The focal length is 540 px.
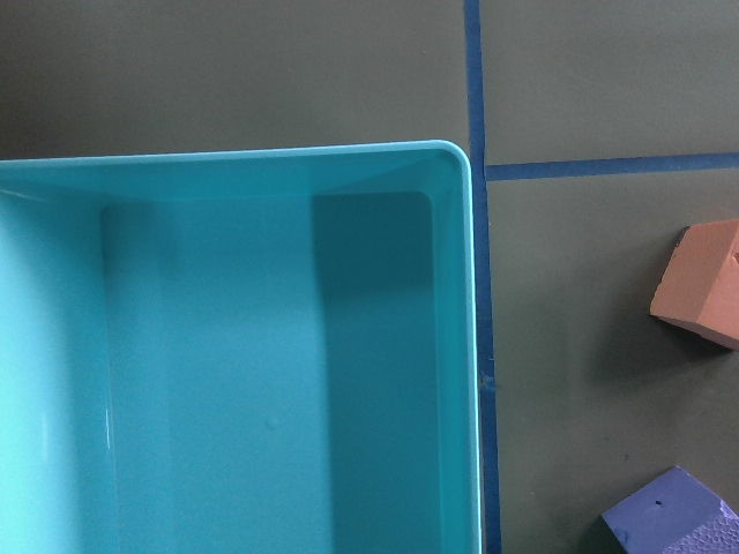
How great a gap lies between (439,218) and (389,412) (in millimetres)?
131

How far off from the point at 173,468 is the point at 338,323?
14.9 cm

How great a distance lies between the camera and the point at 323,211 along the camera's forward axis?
1.148ft

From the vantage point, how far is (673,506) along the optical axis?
0.321 metres

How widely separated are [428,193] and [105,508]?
0.981 feet

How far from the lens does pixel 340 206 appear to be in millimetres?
349

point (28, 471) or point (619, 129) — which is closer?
point (28, 471)

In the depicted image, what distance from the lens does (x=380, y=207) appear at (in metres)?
0.348

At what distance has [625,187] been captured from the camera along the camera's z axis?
0.342 m

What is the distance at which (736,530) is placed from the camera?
0.292 metres

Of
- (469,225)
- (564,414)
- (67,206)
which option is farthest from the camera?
(564,414)

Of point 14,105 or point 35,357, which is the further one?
point 14,105

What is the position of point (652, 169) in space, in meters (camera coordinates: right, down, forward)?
(0.180, -0.071, 0.341)

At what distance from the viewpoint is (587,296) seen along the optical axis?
0.347 metres

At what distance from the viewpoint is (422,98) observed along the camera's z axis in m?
0.345

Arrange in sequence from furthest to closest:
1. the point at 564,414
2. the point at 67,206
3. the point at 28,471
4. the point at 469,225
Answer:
the point at 564,414 > the point at 67,206 > the point at 28,471 > the point at 469,225

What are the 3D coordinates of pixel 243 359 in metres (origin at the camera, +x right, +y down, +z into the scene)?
(-0.084, 0.053, 0.356)

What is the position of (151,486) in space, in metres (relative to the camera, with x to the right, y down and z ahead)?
(-0.148, 0.140, 0.363)

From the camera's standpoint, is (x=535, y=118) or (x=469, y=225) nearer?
(x=469, y=225)

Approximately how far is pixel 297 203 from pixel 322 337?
8.9 centimetres

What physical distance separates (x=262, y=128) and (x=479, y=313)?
0.186 m

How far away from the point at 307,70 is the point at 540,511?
327 millimetres

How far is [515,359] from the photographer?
351 millimetres
